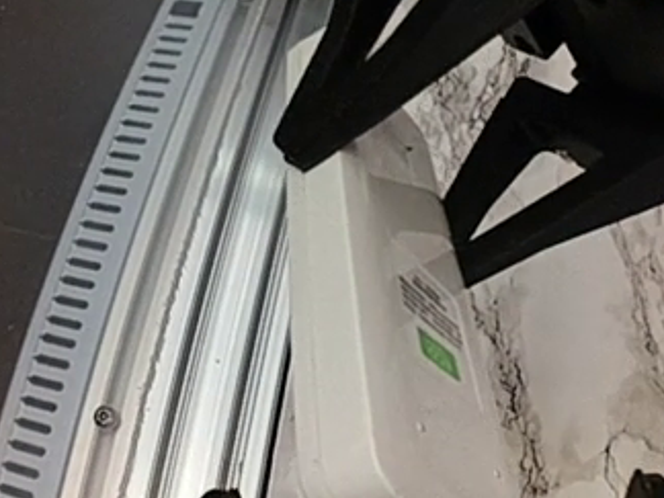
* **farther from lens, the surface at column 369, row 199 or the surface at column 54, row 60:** surface at column 54, row 60
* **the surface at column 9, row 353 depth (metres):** 0.323
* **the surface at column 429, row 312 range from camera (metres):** 0.143
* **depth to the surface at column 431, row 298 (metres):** 0.148
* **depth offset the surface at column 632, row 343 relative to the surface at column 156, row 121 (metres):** -0.055
